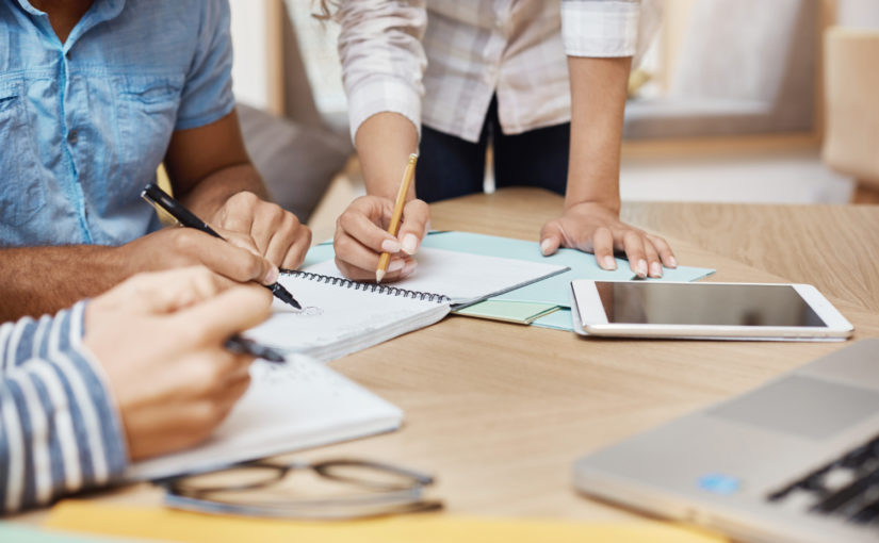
Do you think the eyeglasses or the spiral notebook at (385, 306) is bigger in real life?
A) the eyeglasses
B) the spiral notebook

B)

open gripper how much for the yellow pencil at (396, 214)? Measure in centimeters.

0.8 centimetres.

Judging true size rather than image size, which is larger, the white tablet or the black pen at (205, 228)?
A) the black pen
B) the white tablet

B)

Say the depth of the yellow pencil at (396, 214).
A) 104.7 centimetres
B) 380.5 centimetres
C) 199.6 centimetres
D) 725.1 centimetres

A)

What's the length of the vector from the black pen at (205, 228) to the white tablet at (705, 310)?
A) 36.2 centimetres
B) 50.8 centimetres

A)

At what distance from the camera does the spiral notebook at (385, 306) appear?
A) 157.5 centimetres
B) 94.9 centimetres

B)

Find the distance between the eyeglasses and the camera.
A) 34.5 centimetres
B) 70.0 centimetres
C) 17.0 centimetres

B)

